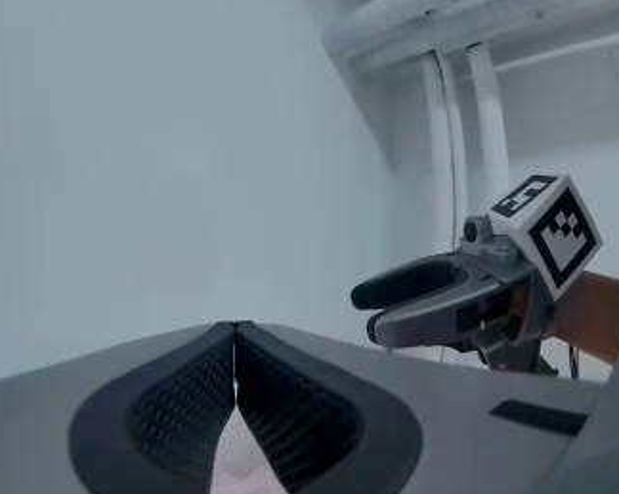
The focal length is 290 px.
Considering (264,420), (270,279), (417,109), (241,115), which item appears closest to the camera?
(264,420)

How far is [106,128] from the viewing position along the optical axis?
0.47 meters

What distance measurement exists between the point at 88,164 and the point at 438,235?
3.688 feet

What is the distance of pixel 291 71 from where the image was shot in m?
0.88

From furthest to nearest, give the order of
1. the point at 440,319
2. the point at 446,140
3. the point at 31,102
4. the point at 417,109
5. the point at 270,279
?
1. the point at 417,109
2. the point at 446,140
3. the point at 270,279
4. the point at 31,102
5. the point at 440,319

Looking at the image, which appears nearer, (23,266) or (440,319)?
(440,319)

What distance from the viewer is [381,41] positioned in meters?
1.00

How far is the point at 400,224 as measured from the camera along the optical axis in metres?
1.41

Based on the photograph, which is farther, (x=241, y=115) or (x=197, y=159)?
(x=241, y=115)

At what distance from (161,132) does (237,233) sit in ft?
1.08

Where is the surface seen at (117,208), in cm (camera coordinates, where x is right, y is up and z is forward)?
(-39.6, 6.7, 51.2)

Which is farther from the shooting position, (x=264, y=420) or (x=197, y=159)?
(x=197, y=159)

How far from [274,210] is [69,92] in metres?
0.62

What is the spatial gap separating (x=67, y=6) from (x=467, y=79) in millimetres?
1361

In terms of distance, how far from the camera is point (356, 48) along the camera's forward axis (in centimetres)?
103.5

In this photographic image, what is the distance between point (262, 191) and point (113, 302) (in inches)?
19.14

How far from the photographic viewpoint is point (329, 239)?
1.04 meters

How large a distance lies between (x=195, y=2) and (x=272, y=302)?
0.91 m

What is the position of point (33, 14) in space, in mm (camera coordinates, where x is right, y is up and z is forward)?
(-561, 476, 295)

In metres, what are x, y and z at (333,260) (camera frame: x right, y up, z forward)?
(0.085, -0.048, 1.065)

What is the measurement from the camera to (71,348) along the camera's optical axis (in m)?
0.46

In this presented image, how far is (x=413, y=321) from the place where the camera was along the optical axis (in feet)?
0.68

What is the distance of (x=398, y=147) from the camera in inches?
55.30
